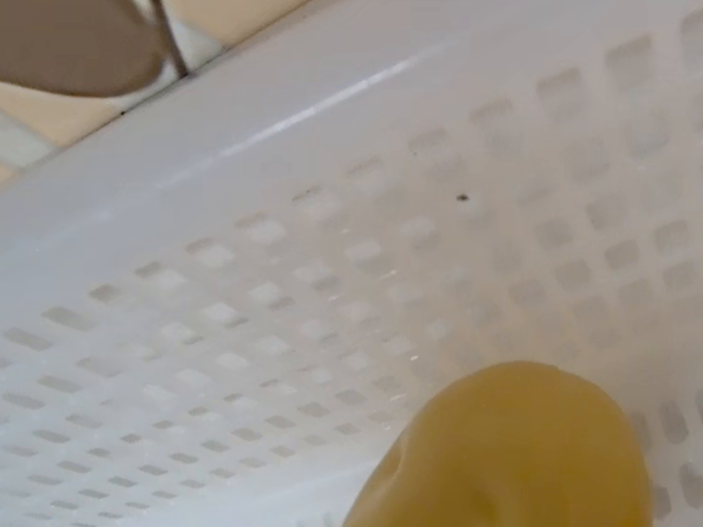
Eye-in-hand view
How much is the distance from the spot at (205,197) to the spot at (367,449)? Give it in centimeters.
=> around 9.8 cm
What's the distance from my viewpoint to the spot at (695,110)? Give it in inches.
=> around 3.7 in
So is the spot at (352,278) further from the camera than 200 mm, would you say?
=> nope
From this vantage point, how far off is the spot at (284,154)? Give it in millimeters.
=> around 102 mm
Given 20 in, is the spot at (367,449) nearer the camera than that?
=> yep
